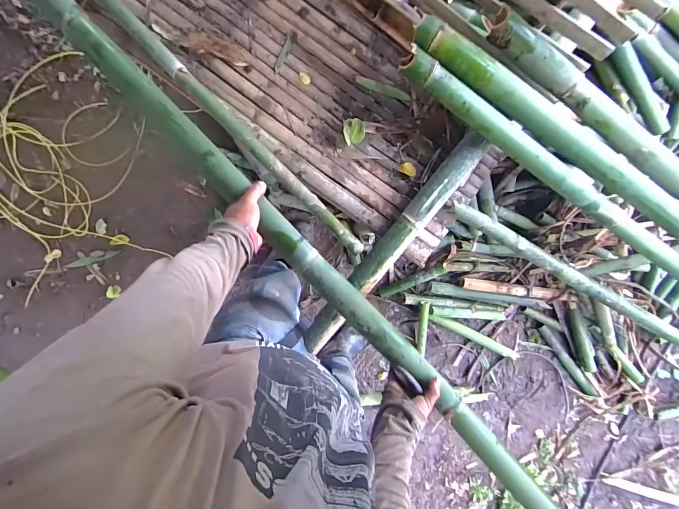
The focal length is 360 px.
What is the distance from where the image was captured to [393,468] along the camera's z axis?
0.59 meters

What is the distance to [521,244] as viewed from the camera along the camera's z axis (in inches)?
35.63

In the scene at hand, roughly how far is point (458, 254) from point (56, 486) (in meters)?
1.36

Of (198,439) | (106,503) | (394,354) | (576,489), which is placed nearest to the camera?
(106,503)

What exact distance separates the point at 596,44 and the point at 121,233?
1523mm

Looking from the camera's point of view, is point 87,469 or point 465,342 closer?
point 87,469

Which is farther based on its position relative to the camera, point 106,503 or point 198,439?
point 198,439

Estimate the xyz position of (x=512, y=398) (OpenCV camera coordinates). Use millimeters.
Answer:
(725, 603, 1512)

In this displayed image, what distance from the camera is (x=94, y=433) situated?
0.18m

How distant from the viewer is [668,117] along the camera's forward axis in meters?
0.98

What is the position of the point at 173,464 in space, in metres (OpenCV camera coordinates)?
(-0.089, 0.112, 0.192)

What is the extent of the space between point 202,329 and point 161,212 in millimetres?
1113

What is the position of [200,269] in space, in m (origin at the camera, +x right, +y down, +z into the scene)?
(-0.179, 0.019, 0.467)

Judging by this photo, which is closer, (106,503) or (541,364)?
(106,503)

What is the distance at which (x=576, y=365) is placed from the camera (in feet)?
4.88

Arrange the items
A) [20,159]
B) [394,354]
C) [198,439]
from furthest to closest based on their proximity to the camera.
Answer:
[20,159]
[394,354]
[198,439]

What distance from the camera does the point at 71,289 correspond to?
4.391 ft

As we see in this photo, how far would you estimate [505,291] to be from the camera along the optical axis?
1.40 meters

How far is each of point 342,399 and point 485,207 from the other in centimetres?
101.5

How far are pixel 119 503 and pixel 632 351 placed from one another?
1.87 meters

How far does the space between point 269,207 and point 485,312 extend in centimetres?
109.8

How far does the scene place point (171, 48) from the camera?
33.14 inches

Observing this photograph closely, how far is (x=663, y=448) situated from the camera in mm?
1502
